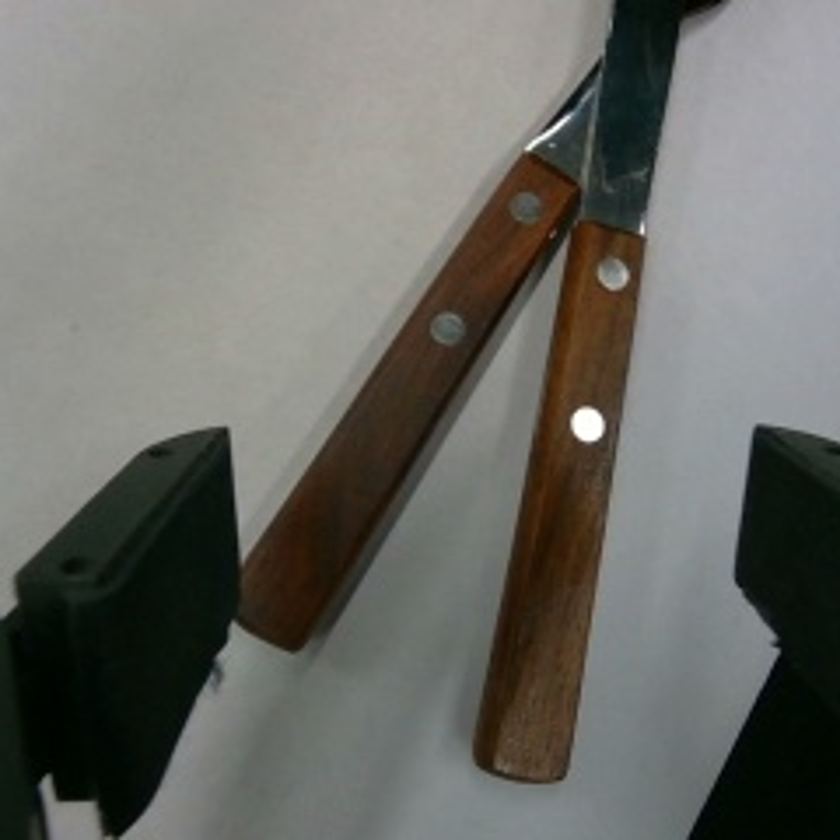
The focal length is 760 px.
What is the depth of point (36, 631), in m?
0.06
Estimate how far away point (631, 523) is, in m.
0.14
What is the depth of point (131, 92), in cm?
14.6
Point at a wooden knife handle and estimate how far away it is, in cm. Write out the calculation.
Pixel: (309, 558)
Opposite edges: (257, 636), (564, 176)
Size in the image = sqrt((564 - 257)**2 + (636 - 176)**2) = 553 px
Physical size ~ 9.8 cm
Distance = focal length * physical size / size in the image = 760 * 9.8 / 553 = 13.5 cm
